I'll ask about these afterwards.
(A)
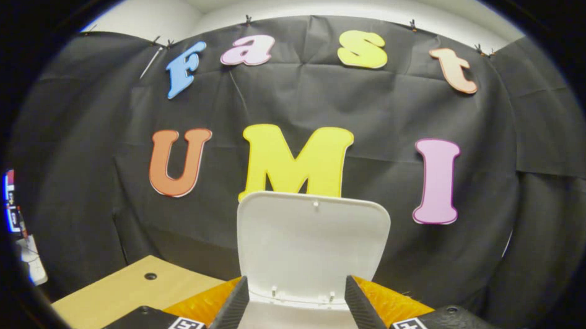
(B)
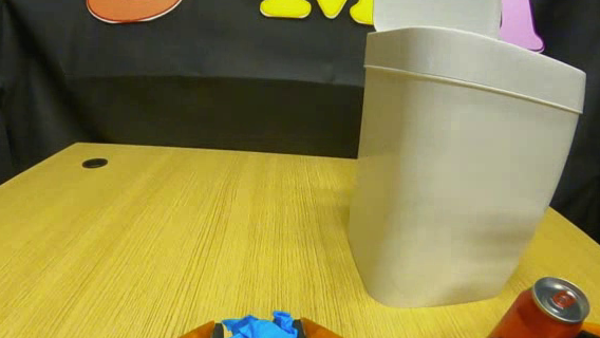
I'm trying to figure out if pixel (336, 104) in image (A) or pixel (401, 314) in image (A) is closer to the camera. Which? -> pixel (401, 314) in image (A)
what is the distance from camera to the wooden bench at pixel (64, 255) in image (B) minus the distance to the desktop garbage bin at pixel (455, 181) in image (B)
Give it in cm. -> 5.2
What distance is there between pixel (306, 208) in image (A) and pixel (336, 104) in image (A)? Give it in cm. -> 49.6
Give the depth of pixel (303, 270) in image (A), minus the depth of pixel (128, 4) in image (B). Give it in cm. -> -42.4
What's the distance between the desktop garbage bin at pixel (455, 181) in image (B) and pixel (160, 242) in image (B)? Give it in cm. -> 32.3
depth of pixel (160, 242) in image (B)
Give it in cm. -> 36.4
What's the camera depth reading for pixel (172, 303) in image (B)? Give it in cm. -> 27.6
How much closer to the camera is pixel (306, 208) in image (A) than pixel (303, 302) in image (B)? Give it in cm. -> 8.4
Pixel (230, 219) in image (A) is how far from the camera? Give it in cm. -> 62.8
